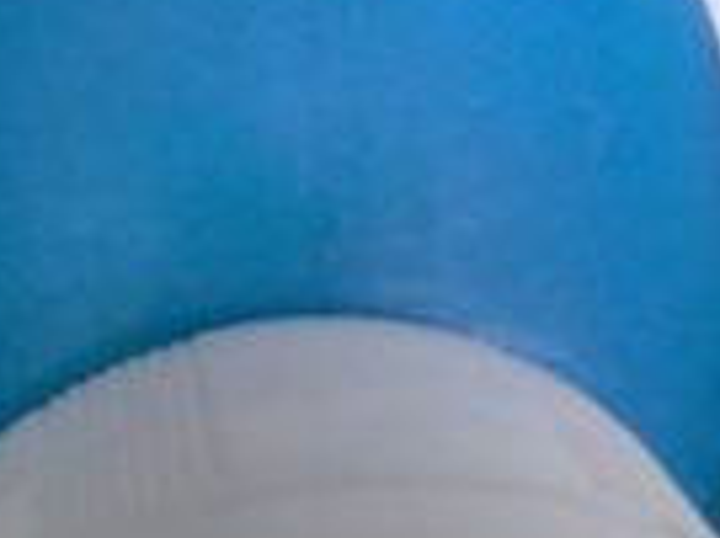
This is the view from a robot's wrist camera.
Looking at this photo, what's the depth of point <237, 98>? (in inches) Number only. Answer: 3.1
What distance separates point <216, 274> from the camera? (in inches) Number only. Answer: 3.0
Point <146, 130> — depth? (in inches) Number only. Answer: 3.0
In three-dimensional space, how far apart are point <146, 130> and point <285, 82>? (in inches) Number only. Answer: 0.4
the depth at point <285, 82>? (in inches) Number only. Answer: 3.1
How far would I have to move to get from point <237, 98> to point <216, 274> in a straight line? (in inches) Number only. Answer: 0.5
